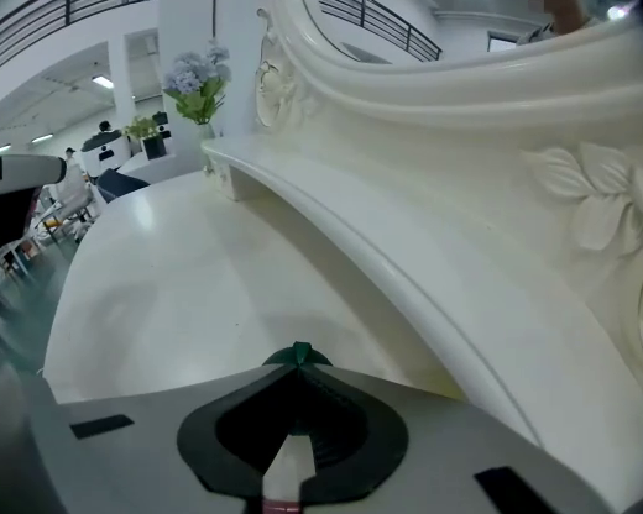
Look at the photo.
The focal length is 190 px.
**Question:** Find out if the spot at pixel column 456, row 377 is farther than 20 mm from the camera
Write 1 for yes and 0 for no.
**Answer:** 1

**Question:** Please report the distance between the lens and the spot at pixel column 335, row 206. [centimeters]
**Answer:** around 9.6 cm

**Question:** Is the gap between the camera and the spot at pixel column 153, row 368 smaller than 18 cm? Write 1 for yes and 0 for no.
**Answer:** 1

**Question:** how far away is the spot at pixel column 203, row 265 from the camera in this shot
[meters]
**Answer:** around 0.181 m

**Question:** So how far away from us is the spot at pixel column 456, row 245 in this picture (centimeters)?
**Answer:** around 8.4 cm

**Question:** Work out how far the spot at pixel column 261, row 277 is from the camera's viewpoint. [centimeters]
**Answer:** around 17.7 cm

